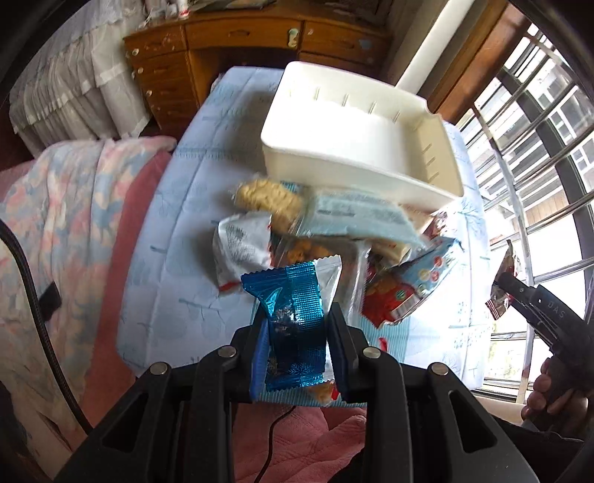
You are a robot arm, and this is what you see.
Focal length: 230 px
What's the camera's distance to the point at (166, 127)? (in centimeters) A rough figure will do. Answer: 112 cm
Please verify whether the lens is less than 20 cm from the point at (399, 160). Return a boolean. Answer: false
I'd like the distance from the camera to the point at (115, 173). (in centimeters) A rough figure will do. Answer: 43 cm
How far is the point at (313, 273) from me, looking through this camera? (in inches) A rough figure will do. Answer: 4 in
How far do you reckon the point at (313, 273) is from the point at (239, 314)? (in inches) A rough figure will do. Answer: 8 in
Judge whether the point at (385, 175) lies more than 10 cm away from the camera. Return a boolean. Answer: true
